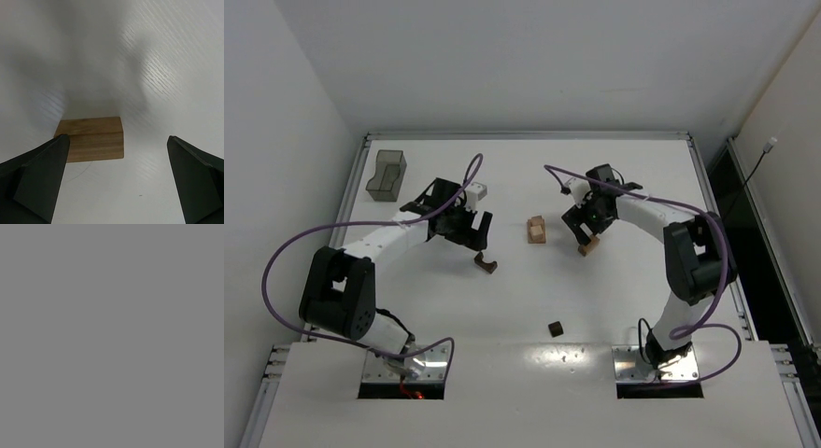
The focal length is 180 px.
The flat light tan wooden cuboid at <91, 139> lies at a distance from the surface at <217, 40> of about 14cm.
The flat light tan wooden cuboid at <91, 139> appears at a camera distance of 16cm.
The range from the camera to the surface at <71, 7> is 14cm.
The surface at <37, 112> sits 17cm from the camera.
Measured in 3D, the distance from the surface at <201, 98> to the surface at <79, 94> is 12cm.
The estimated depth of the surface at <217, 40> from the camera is 15cm.
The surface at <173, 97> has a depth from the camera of 18cm.
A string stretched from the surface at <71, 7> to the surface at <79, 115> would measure 9cm.
